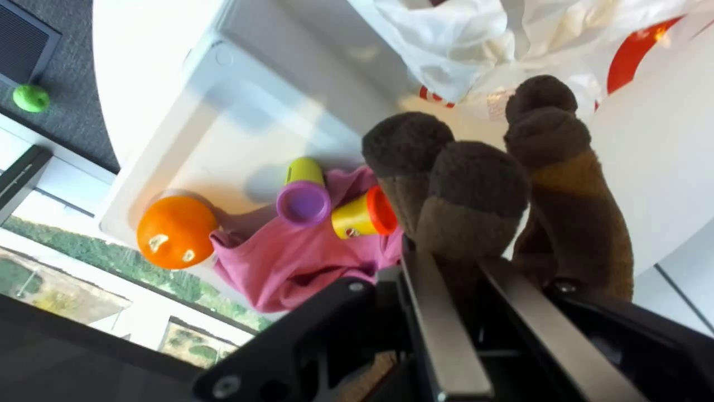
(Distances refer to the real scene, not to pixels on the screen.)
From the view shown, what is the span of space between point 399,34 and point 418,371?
0.270m

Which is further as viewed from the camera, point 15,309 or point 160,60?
point 15,309

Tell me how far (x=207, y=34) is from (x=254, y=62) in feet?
0.138

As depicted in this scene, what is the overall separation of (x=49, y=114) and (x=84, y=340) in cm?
71.0

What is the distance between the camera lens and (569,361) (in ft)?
0.270

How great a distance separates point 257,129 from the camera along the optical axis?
393 millimetres

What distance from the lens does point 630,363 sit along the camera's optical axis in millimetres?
105

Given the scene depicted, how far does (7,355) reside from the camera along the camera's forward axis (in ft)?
3.054

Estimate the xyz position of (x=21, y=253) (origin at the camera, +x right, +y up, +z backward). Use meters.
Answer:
(-1.264, -0.186, -1.534)

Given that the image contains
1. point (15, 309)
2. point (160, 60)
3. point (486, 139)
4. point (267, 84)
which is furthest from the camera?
point (15, 309)

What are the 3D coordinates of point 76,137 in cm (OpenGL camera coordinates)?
(-91.7, 21.5, -132.8)

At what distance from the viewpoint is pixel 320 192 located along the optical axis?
15.35 inches

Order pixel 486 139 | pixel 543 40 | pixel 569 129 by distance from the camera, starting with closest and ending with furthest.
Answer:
pixel 569 129 < pixel 543 40 < pixel 486 139

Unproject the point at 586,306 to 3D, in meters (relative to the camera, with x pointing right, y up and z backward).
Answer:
(0.063, -0.029, -0.113)

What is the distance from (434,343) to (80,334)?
127.5cm

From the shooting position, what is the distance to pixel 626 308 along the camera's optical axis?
0.367 ft

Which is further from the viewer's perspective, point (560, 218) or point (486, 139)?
point (486, 139)

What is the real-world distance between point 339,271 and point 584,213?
366 mm

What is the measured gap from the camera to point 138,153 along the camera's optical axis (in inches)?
15.30

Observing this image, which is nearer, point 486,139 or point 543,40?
point 543,40

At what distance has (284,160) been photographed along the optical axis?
41.7cm

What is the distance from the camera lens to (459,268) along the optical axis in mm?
132

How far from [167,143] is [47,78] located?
1.146 meters
